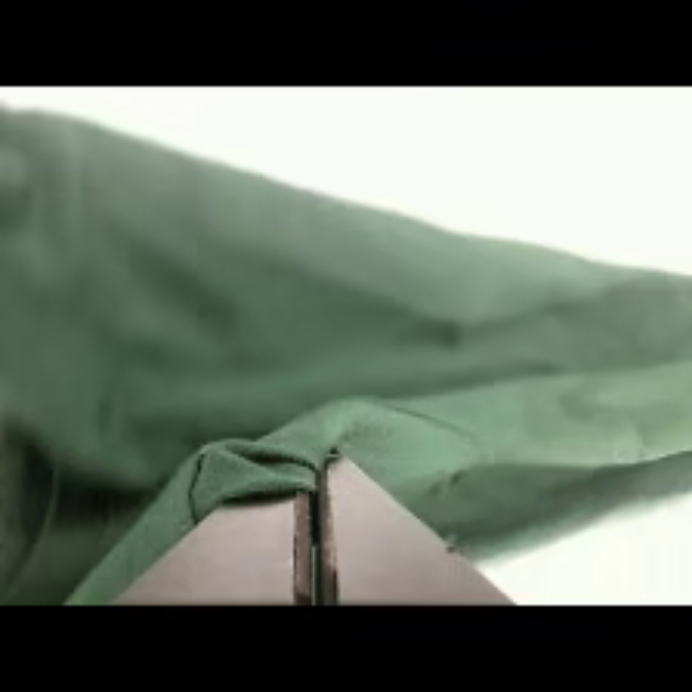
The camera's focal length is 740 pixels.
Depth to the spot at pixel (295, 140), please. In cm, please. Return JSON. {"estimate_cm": 31.0}
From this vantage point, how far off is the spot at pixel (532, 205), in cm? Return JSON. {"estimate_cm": 41.7}
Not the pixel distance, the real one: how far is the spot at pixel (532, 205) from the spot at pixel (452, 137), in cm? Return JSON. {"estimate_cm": 7.4}
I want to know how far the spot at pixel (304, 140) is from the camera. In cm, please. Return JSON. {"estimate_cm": 31.3}
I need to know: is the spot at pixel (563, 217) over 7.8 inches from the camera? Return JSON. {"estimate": true}
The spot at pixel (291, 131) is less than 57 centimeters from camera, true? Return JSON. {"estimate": true}
